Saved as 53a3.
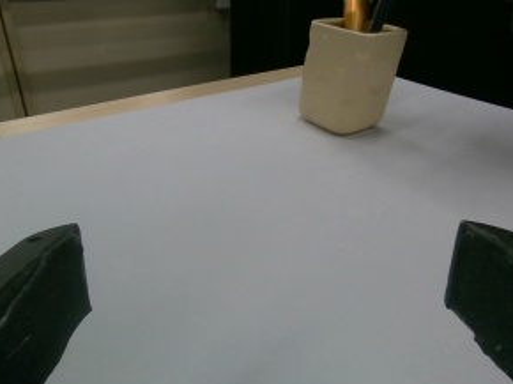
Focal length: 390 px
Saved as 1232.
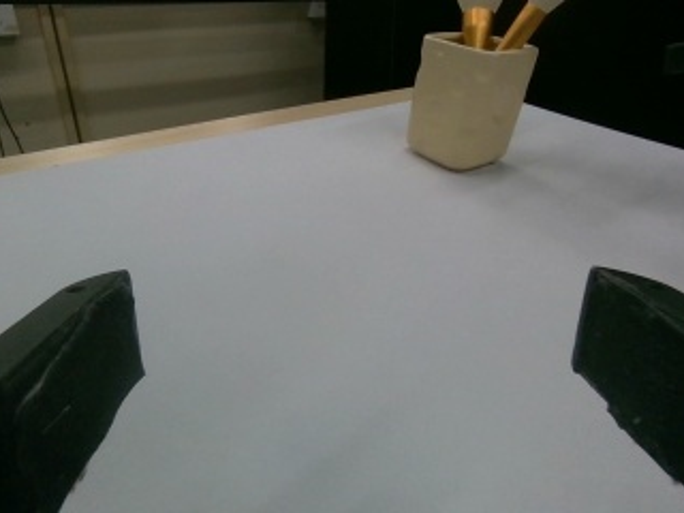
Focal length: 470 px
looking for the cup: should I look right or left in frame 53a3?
right
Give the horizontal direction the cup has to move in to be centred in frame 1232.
left
